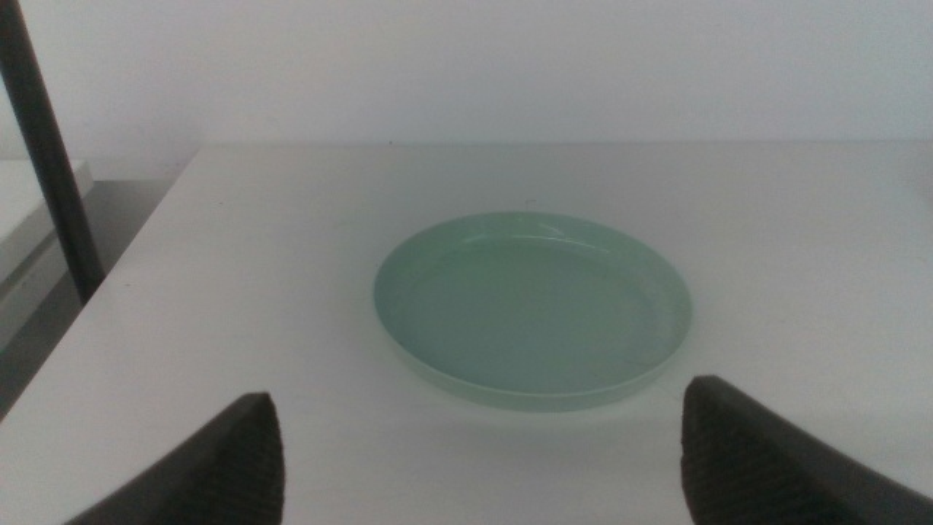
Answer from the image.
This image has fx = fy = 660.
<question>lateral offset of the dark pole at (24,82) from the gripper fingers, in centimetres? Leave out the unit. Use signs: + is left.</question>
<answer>24.3</answer>
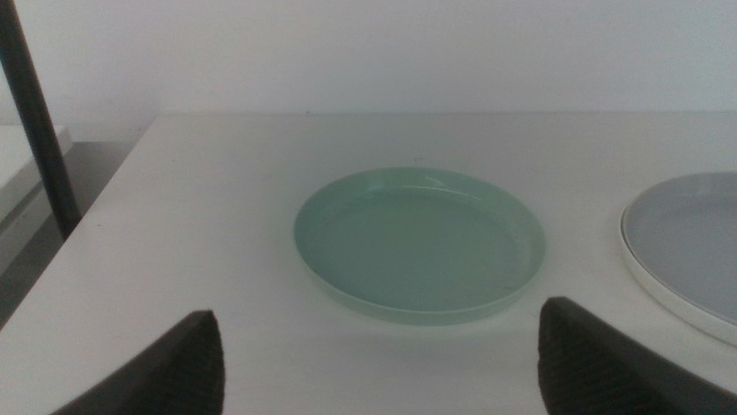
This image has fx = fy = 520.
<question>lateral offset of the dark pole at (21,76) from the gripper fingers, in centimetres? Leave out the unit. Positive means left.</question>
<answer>24.2</answer>
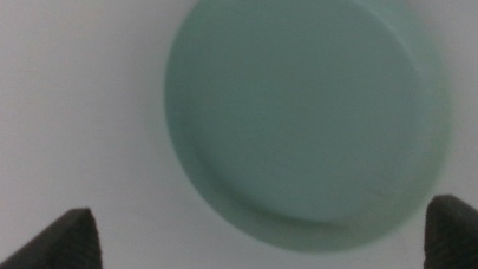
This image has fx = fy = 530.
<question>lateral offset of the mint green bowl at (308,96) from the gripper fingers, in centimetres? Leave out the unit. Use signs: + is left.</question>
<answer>-3.7</answer>
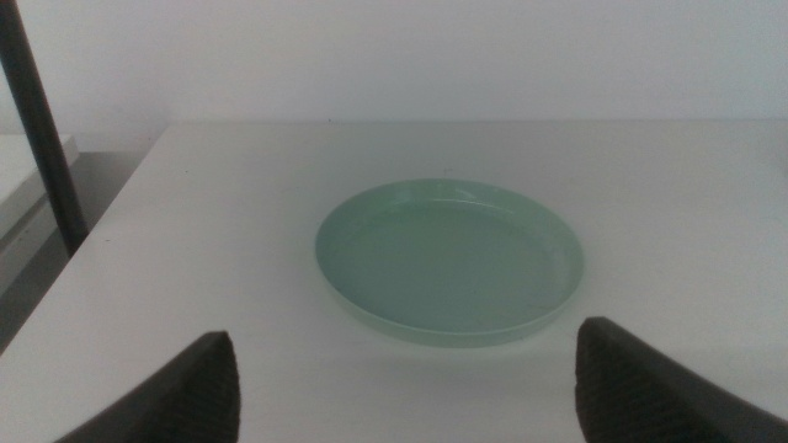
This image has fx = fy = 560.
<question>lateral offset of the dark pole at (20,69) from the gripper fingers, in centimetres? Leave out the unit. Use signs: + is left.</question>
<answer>24.3</answer>
